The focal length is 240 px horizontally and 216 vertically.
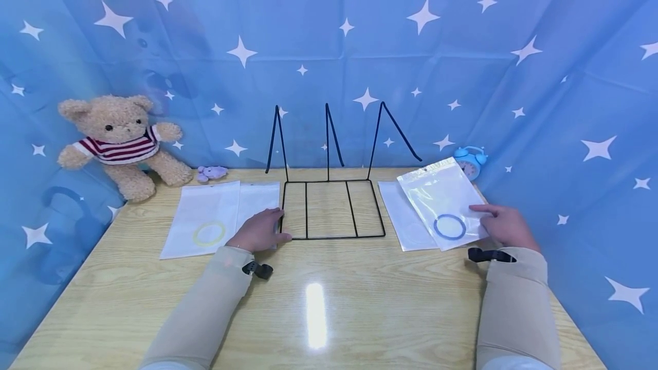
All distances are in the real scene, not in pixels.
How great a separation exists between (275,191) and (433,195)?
1.407ft

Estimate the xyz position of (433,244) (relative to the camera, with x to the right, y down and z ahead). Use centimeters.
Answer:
(26.4, 15.8, 57.6)

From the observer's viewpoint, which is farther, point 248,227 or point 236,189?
point 236,189

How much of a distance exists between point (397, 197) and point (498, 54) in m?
0.42

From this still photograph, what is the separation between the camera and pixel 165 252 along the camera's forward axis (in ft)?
1.78

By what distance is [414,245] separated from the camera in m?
0.58

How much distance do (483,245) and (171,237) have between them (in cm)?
76.9

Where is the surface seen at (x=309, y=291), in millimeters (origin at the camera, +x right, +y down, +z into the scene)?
(-26, 240, 493)

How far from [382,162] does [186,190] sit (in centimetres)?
58.1

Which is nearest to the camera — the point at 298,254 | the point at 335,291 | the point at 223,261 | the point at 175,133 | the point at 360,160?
the point at 223,261

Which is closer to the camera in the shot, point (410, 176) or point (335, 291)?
point (335, 291)

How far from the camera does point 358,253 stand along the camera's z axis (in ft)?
1.84

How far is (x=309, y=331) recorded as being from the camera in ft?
1.44

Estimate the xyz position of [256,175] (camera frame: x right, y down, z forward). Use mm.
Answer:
(-197, -31, 733)

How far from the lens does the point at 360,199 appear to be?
675mm

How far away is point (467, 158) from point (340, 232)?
1.469ft

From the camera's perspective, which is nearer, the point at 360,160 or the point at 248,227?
the point at 248,227

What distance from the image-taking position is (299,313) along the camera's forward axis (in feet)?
1.51

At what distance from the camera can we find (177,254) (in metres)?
0.54

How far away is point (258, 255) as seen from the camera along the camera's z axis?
1.792 ft

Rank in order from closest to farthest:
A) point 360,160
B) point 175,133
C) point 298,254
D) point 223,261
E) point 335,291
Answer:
point 223,261 < point 335,291 < point 298,254 < point 175,133 < point 360,160

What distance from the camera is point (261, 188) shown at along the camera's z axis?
2.281 feet

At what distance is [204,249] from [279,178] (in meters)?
0.29
